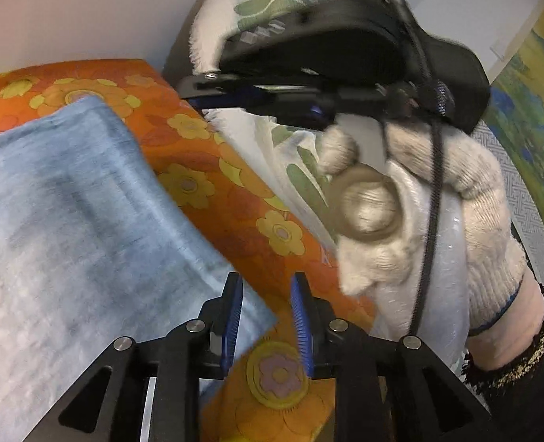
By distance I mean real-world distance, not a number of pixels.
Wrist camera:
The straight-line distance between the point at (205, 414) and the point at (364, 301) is 25 centimetres.
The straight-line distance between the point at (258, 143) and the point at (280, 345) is 31 centimetres.
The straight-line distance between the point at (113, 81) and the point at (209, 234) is 39 centimetres.
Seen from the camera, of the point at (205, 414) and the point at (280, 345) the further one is the point at (280, 345).
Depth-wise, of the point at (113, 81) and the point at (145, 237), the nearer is the point at (145, 237).
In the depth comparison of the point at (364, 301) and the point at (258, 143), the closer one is the point at (364, 301).
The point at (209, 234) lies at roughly 25 centimetres from the camera.
